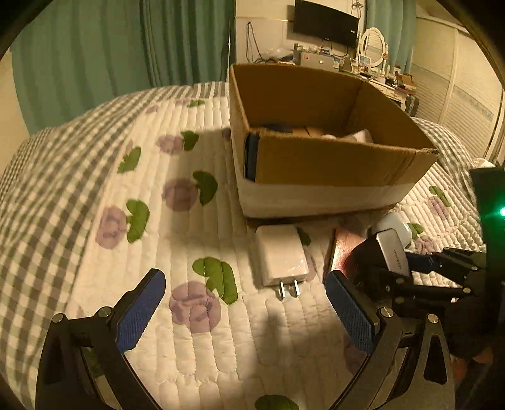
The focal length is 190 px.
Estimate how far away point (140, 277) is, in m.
0.14
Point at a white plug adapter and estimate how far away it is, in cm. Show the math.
Location: (281, 255)
Edges: (260, 264), (305, 256)
Apparent size = sqrt((305 - 260)^2 + (264 - 256)^2) = 46 px
Real size: about 3.9 cm
Depth = focal length * real size / apparent size = 190 * 3.9 / 46 = 16.1 cm
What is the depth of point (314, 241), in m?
0.19
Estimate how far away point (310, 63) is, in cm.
122.3
